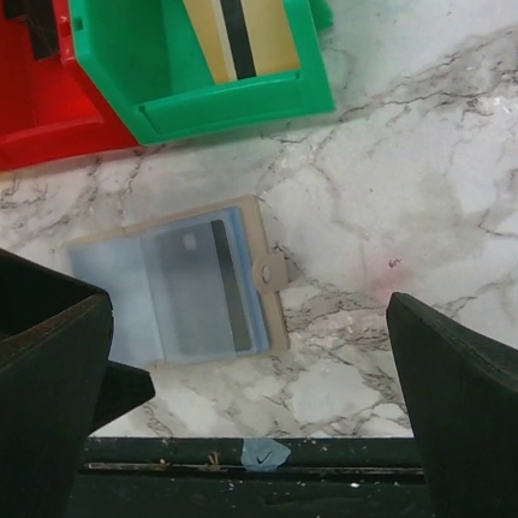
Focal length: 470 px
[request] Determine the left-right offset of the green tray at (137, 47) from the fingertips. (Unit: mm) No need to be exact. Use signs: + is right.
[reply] -68
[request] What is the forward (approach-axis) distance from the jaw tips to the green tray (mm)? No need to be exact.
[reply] 184
